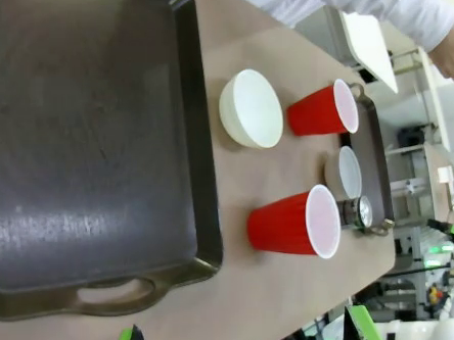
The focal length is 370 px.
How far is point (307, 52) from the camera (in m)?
0.795
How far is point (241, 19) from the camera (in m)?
0.602
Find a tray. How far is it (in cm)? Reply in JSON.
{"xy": [89, 174], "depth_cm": 33.8}
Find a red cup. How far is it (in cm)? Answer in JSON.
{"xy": [301, 225], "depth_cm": 45.2}
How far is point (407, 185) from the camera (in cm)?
218.5
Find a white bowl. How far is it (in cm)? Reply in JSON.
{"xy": [251, 107], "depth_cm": 49.3}
